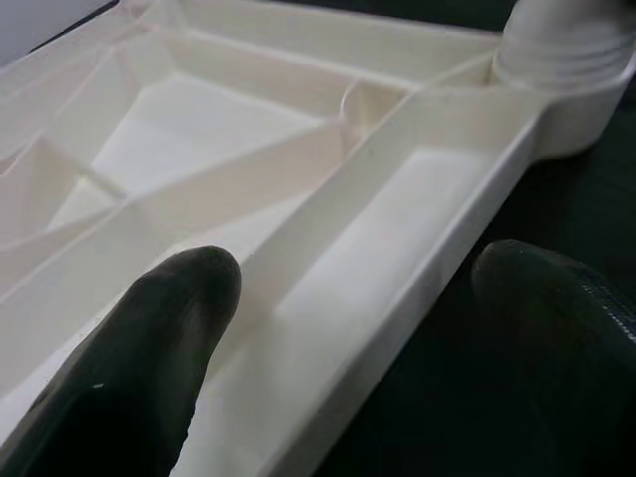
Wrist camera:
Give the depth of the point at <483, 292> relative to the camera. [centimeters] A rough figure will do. Roughly 10 cm.
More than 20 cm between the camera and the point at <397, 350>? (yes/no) No.
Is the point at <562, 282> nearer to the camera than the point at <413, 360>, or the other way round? The point at <562, 282>.
